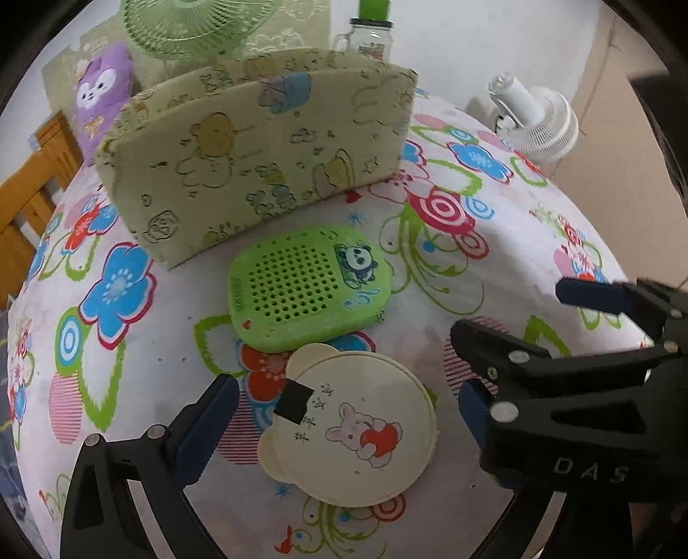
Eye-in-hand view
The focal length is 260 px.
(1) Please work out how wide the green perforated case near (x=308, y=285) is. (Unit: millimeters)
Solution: Around 92 millimeters.
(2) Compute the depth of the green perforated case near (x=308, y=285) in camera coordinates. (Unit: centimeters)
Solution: Around 14 centimeters.
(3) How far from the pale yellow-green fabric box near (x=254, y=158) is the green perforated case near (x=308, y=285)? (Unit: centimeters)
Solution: Around 8 centimeters.
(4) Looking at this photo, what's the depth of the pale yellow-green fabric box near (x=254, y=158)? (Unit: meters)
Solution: Around 0.12 meters.
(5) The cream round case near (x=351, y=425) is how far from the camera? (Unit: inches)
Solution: Around 4 inches.
